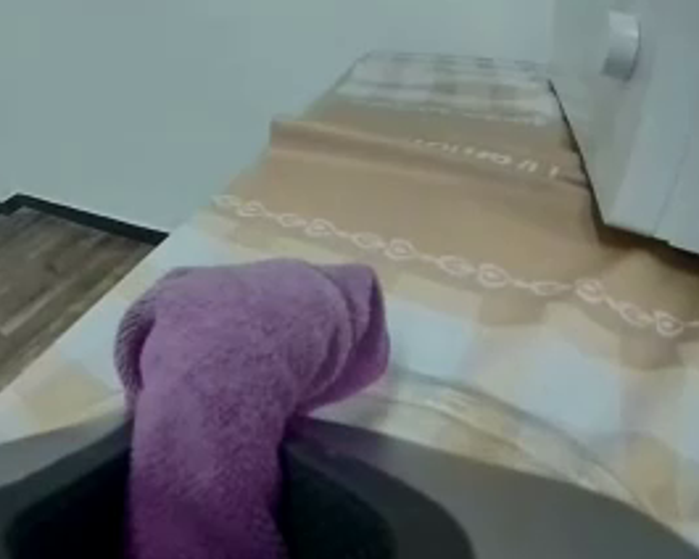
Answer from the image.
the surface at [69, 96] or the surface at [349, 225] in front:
The surface at [349, 225].
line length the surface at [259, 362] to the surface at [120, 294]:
0.145 m.
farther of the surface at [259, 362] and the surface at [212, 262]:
The surface at [212, 262].
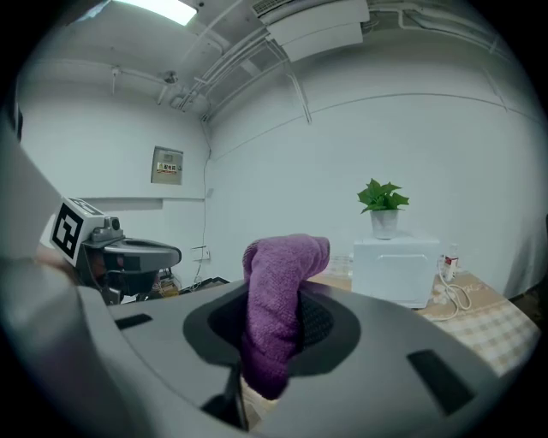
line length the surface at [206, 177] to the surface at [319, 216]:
1.931 m.
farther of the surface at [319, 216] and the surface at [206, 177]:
The surface at [206, 177].
